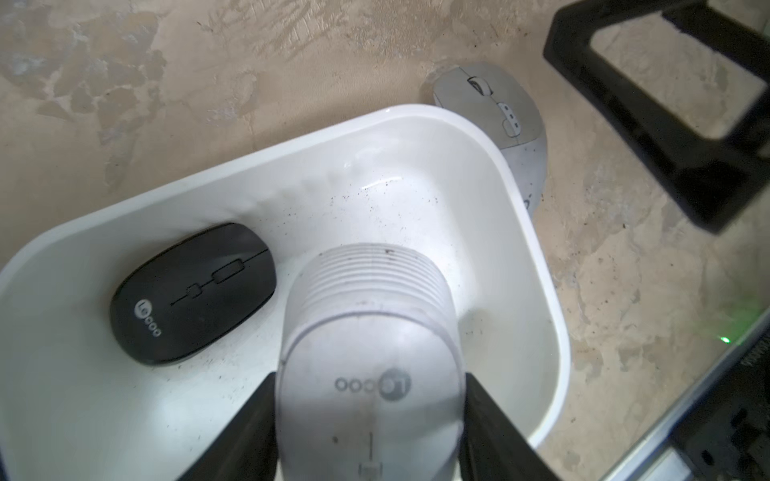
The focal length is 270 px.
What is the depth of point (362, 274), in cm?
8.0
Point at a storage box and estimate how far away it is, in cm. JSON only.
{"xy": [537, 250], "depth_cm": 12.5}
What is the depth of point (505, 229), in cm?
13.7
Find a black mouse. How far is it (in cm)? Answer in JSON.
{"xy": [191, 292], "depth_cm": 14.4}
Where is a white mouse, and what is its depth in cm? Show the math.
Location: (366, 333)
Edge pixels: (279, 361), (463, 361)
Span in the image = 463 − 279 = 184 px
Physical span ≈ 5.1 cm
Distance from the camera = focal length × physical span / span in the image = 270 × 5.1 / 184 = 7.5 cm
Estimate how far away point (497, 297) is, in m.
0.17
